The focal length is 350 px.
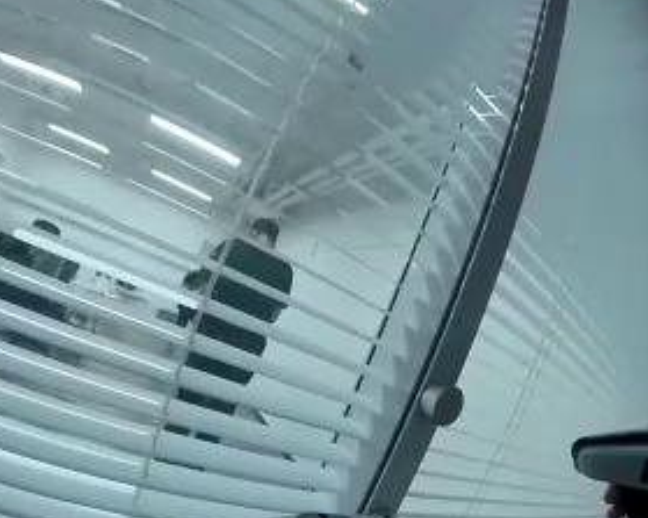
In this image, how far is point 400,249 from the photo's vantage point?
10.01 inches

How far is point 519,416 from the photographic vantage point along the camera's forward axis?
320 mm

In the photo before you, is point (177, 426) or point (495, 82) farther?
point (495, 82)

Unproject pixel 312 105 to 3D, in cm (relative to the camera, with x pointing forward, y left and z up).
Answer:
(23.1, 0.7, 10.1)

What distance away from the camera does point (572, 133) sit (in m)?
0.369

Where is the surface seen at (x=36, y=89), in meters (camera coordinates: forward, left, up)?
(0.156, 0.150, 0.100)

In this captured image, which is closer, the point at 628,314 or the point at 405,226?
the point at 405,226

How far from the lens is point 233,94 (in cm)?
20.7

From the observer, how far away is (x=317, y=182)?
23.0 cm

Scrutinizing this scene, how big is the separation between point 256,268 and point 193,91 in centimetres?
11.0

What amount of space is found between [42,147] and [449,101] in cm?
28.4

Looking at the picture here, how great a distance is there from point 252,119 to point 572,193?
359mm

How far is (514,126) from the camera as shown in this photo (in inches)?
11.43

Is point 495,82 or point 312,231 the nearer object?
point 312,231

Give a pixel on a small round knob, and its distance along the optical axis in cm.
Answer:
[440,405], 22.9 cm

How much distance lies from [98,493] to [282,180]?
0.221 meters

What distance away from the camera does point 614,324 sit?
433 mm

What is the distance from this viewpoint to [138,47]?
0.593 ft
